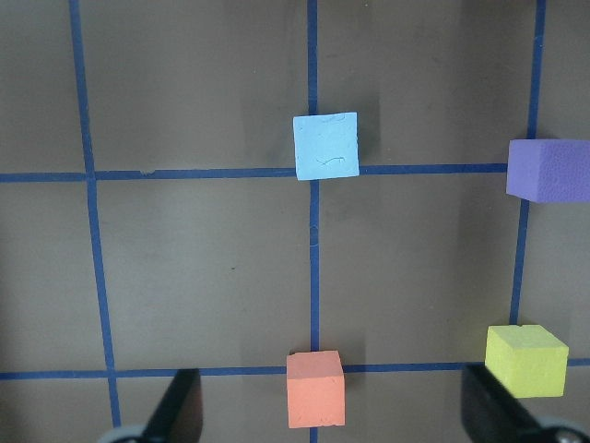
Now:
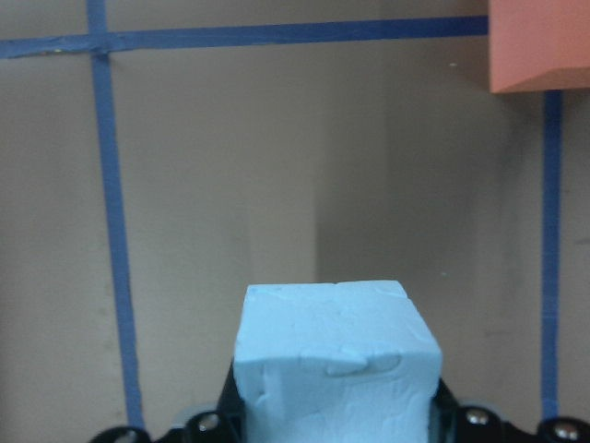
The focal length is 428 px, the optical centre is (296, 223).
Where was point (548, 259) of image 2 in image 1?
[311, 66]
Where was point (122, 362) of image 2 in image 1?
[82, 119]
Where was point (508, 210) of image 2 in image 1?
[288, 37]
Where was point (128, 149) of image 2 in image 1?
out of view
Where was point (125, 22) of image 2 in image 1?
out of view
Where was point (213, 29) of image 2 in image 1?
out of view
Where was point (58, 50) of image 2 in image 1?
out of view
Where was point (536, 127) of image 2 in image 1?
out of view
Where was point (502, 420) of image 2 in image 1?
on the gripper
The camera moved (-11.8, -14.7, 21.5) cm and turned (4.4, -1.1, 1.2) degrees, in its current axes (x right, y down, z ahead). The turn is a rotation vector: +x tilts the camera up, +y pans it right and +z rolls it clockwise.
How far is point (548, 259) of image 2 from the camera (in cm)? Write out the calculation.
In image 1: (311, 66)
Lens distortion: small
Corrected for the turn = (311, 66) rotated by (-4.4, 1.1, -1.2) degrees = (316, 102)
Shift in x = 316 - 548 = -232 px
Pixels from centre = 316 - 296 = 20 px
Depth = (focal length * move right - pixels from centre * move ahead) / shift = (428 * (-11.8) - 20 * 21.5) / (-232) = (-5050.4 - 430) / (-232) = -5480.4 / (-232) = 23.6 cm
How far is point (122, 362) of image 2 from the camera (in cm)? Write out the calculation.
In image 1: (82, 119)
Lens distortion: small
Corrected for the turn = (82, 119) rotated by (-4.4, 1.1, -1.2) degrees = (94, 158)
Shift in y = 158 - 362 = -204 px
Pixels from centre = 158 - 223 = -65 px
Depth = (focal length * move down - pixels from centre * move ahead) / shift = (428 * (-14.7) - (-65) * 21.5) / (-204) = (-6291.6 - (-1397.5)) / (-204) = -4894.1 / (-204) = 24.0 cm
